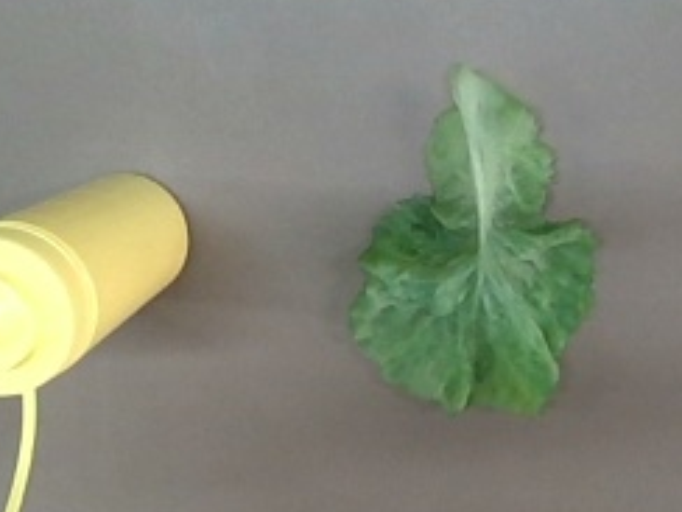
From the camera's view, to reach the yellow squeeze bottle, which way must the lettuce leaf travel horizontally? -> Left.
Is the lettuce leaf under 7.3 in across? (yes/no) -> Yes.
